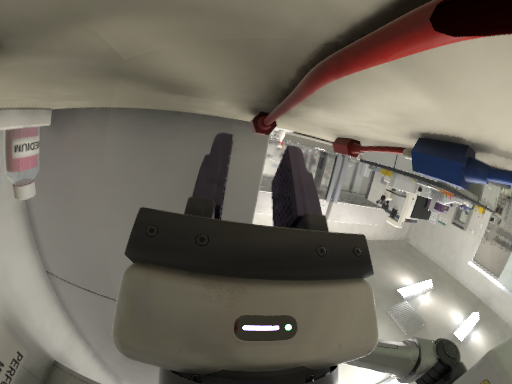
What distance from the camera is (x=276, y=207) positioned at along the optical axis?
0.121 metres

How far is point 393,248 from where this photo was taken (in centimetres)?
427.5

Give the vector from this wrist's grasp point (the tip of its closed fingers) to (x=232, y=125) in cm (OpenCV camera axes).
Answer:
(-2.6, -5.6, 8.6)

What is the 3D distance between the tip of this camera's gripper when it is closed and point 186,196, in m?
0.136

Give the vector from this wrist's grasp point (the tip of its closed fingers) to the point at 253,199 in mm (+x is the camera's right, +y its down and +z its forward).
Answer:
(-2, 30, 116)

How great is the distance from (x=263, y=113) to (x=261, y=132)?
11 mm

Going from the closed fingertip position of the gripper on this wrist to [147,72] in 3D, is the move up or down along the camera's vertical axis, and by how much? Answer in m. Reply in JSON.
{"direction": "up", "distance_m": 0.016}

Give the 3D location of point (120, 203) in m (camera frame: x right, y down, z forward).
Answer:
(-0.184, 0.016, 0.221)

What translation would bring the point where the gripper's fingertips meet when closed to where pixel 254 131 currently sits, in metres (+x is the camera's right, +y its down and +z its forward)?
(0.000, -0.016, -0.014)

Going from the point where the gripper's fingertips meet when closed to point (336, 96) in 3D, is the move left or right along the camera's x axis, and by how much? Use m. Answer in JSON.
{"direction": "right", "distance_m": 0.023}

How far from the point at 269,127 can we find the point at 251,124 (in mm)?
17

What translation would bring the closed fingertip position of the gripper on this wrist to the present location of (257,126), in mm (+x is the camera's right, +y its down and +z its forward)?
(2, -17, -21)

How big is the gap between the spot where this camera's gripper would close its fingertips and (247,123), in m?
0.106

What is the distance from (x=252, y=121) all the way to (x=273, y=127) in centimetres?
1.3

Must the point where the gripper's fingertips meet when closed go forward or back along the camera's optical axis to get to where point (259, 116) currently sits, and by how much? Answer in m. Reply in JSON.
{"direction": "back", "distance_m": 0.023}

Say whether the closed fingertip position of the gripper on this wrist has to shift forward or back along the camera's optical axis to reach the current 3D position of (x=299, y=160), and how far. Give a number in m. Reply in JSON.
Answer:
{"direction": "back", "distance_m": 0.021}

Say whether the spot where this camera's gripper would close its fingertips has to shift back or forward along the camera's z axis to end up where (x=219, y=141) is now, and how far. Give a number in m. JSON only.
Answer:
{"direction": "back", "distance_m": 0.025}

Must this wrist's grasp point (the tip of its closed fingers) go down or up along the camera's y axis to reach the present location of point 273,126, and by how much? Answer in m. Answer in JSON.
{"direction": "up", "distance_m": 0.018}

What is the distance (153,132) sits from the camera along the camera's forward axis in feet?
0.669

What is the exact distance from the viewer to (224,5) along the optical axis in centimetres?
1.6
